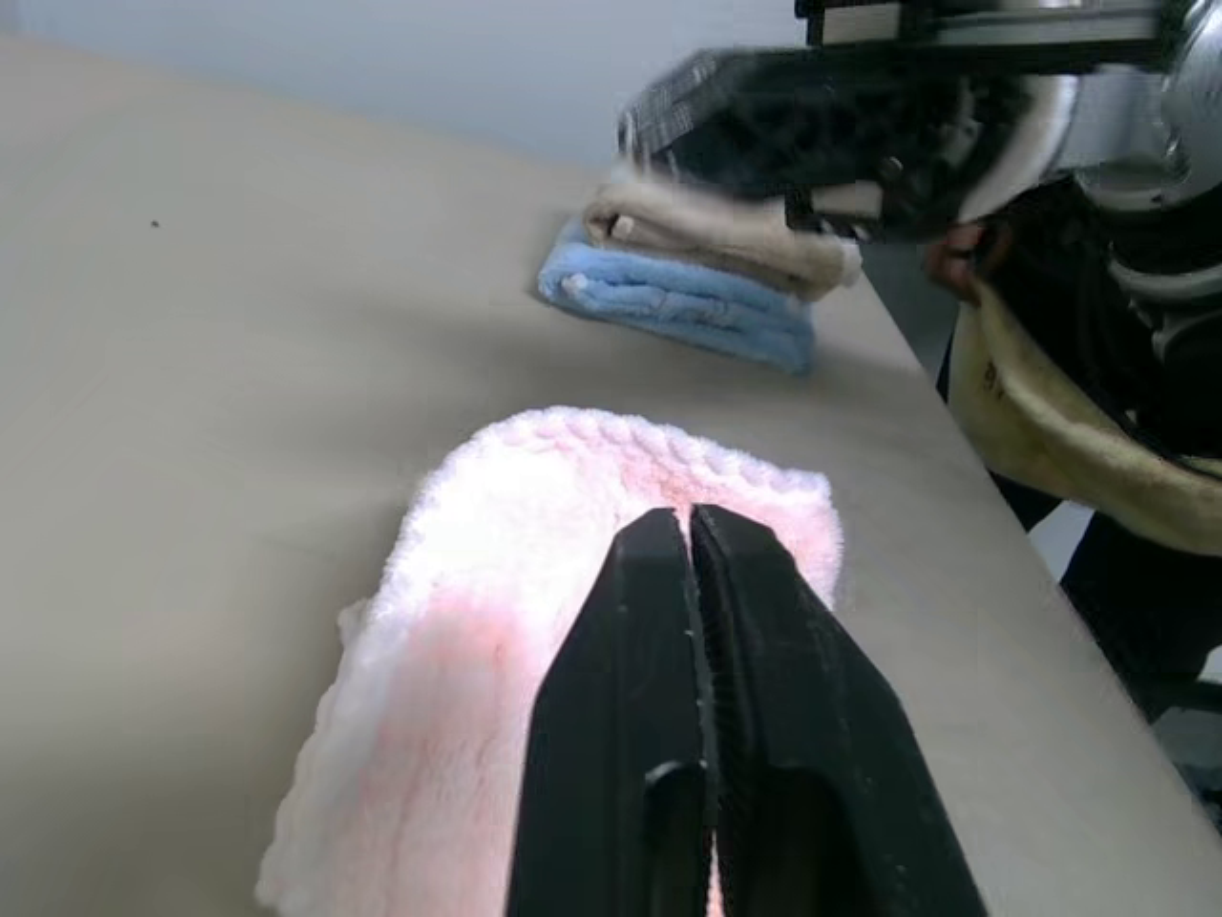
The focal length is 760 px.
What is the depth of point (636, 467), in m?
0.177
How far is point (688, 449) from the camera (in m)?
0.180
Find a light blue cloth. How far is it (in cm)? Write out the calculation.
Position in the image: (680, 300)
Edge pixels: (547, 256), (813, 349)
Size in the image = √((813 - 547)² + (349 - 256)²) = 282 px
Physical size ≈ 14.9 cm
Depth = focal length · physical size / size in the image = 760 · 14.9 / 282 = 40.2 cm
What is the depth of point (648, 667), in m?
0.066
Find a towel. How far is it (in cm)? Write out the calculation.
Position in the image: (659, 218)
Edge pixels: (594, 197), (860, 268)
Size in the image = √((860 - 594)² + (268 - 197)²) = 275 px
Physical size ≈ 14.3 cm
Depth = focal length · physical size / size in the image = 760 · 14.3 / 275 = 39.5 cm
